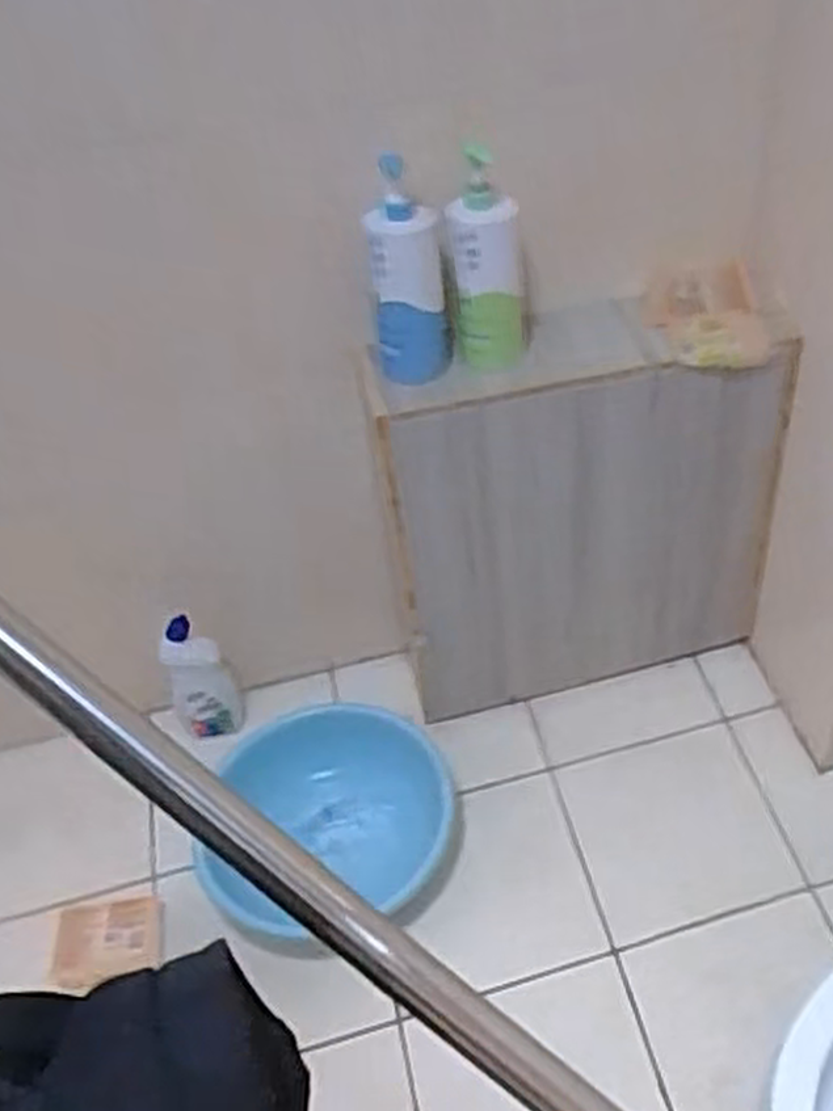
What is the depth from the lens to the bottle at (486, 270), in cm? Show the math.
Edge pixels: (475, 145), (495, 368)
True size parallel to the image plane ≈ 26.5 cm
Apparent size = sqrt((495 - 475)^2 + (368 - 145)^2) = 224 px
Focal length ≈ 1010 px
Distance = focal length * true size / apparent size = 1010 * 26.5 / 224 = 119.5 cm
